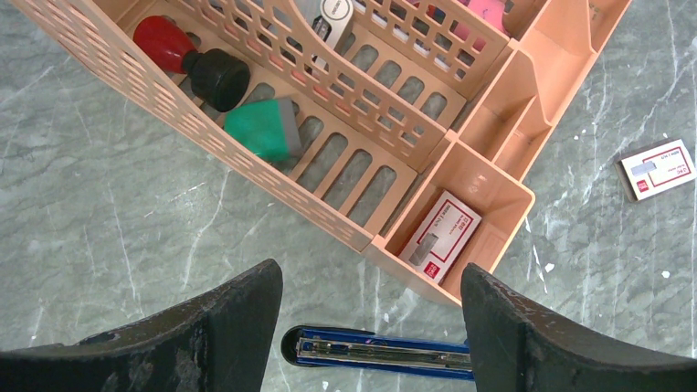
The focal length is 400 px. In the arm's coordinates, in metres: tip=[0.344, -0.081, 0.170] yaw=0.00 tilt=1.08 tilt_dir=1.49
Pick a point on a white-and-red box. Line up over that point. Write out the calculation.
White-and-red box: at (437, 242)
Going straight down, the gripper lands at: (347, 282)
Offset right in the image ~ 0.067 m
Offset up in the image ~ 0.031 m
Image right, in the arm's axes = (cos(yaw), sin(yaw)) = (cos(0.00), sin(0.00)) = (1.000, 0.000)
Image up, in the arm's axes = (-sin(yaw), cos(yaw)) = (0.000, 1.000)
Move = offset right * image right + offset up * image up = 0.067 * (1.000, 0.000) + 0.031 * (0.000, 1.000) = (0.067, 0.031) m
New position = tip + move = (0.344, -0.081) + (0.067, 0.031) = (0.411, -0.050) m
Length of the move = sqrt(0.067**2 + 0.031**2) = 0.074 m
Already lined up (within 0.02 m)? 0.074 >= 0.02, so no
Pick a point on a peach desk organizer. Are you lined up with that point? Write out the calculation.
Peach desk organizer: at (517, 78)
Going straight down, the gripper lands at: (347, 282)
Offset right in the image ~ 0.113 m
Offset up in the image ~ 0.144 m
Image right, in the arm's axes = (cos(yaw), sin(yaw)) = (cos(0.00), sin(0.00)) = (1.000, 0.000)
Image up, in the arm's axes = (-sin(yaw), cos(yaw)) = (0.000, 1.000)
Move = offset right * image right + offset up * image up = 0.113 * (1.000, 0.000) + 0.144 * (0.000, 1.000) = (0.113, 0.144) m
New position = tip + move = (0.344, -0.081) + (0.113, 0.144) = (0.457, 0.063) m
Length of the move = sqrt(0.113**2 + 0.144**2) = 0.183 m
Lined up (within 0.02 m)? 0.183 >= 0.02, so no
